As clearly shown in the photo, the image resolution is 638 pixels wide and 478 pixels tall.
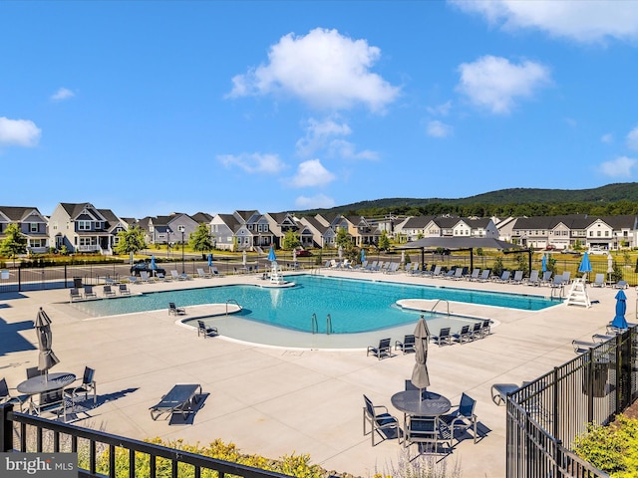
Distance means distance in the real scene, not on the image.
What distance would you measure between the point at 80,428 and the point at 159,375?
33.6ft

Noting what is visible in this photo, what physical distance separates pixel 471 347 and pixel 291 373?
6640 mm

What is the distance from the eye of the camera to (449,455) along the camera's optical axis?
7781mm

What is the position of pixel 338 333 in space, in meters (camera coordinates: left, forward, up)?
(-0.84, 18.80, -4.05)

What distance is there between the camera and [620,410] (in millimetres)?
9617

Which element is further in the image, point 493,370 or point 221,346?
point 221,346

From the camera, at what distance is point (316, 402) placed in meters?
10.0

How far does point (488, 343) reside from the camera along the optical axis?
15539 mm

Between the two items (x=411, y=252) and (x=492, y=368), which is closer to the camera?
(x=492, y=368)

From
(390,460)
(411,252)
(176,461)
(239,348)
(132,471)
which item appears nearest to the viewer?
(176,461)

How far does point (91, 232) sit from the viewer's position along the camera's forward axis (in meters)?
71.8

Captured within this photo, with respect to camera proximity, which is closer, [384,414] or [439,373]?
[384,414]

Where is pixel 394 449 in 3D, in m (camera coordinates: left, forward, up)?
(-1.37, 7.95, -3.84)

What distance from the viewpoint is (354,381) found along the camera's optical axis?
1157 centimetres

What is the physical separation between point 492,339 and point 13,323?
20341 millimetres

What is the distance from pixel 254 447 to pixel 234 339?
29.6 ft

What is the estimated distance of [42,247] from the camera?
224ft

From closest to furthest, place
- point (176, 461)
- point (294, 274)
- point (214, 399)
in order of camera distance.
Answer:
point (176, 461) → point (214, 399) → point (294, 274)

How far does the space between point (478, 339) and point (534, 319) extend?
5160mm

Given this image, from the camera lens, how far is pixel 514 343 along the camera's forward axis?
15453 millimetres

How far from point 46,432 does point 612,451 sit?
928cm

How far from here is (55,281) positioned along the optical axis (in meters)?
34.9

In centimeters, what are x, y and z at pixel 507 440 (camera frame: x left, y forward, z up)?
(-254, 587, -271)
